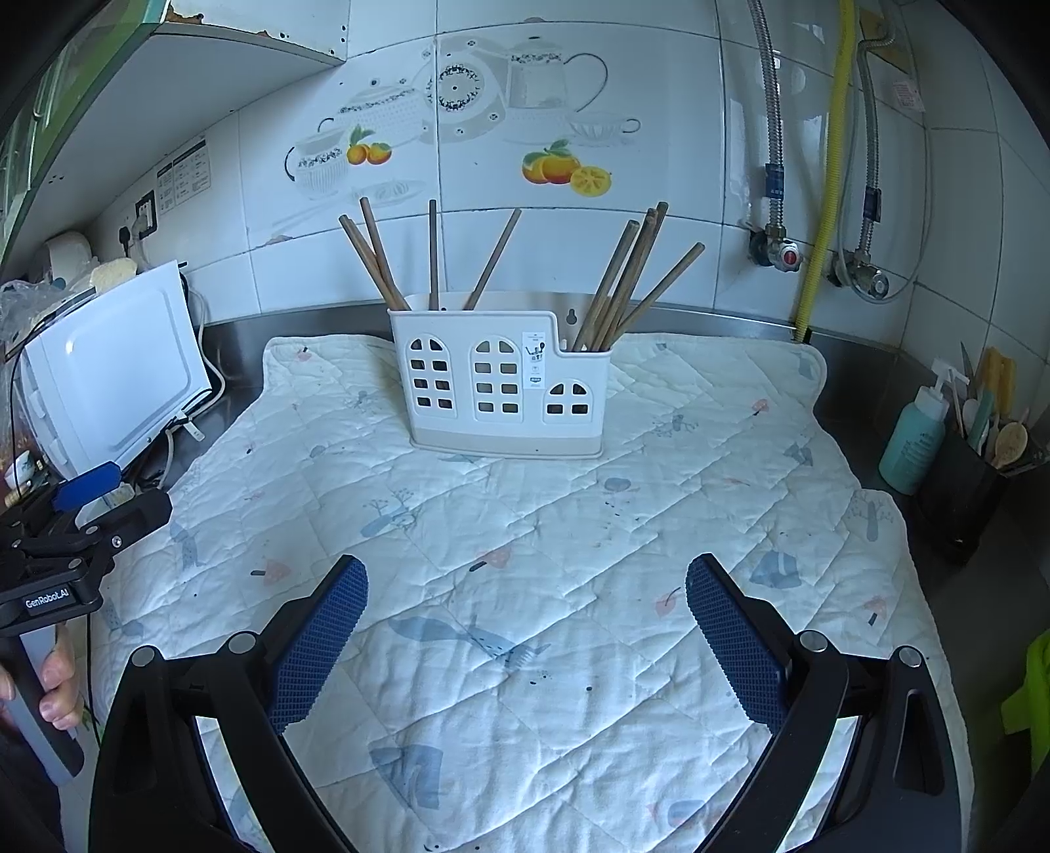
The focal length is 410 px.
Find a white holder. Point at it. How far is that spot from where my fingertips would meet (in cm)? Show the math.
Where the fingertips would meet: at (527, 557), depth: about 12.9 cm
White holder: at (490, 380), depth: about 34.5 cm
Ahead = object depth - fingertip depth = 34.5 - 12.9 = 21.6 cm
Right of the fingertips: about -3.0 cm
Down from the fingertips: about -9.3 cm
Distance = sqrt(ahead^2 + right^2 + down^2) = sqrt(21.6^2 + (-3.0)^2 + (-9.3)^2) = 23.7 cm
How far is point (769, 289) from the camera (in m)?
0.405
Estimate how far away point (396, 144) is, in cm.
37.0
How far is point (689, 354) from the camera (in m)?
0.437
